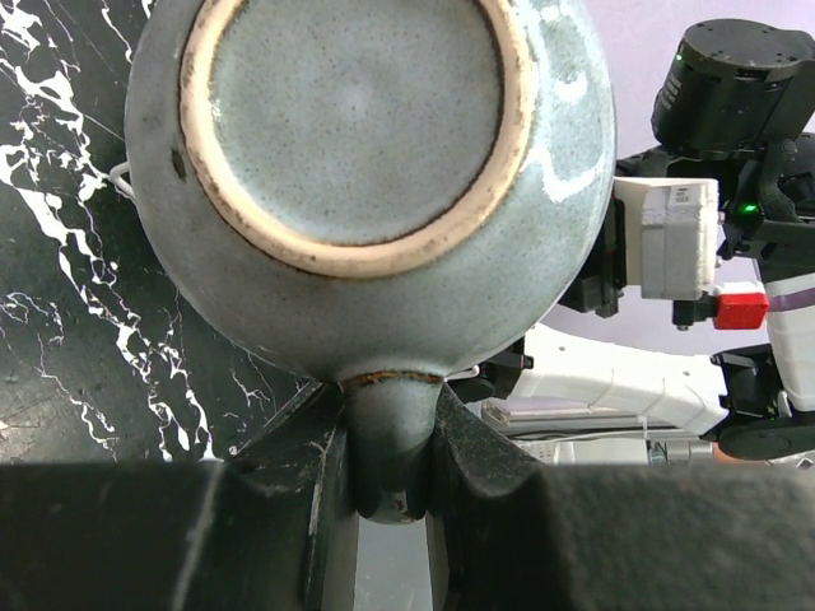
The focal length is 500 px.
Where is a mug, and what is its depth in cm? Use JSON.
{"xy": [372, 178], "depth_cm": 8.0}
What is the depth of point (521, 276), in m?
0.088
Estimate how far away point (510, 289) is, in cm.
8.8
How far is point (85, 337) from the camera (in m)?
0.259
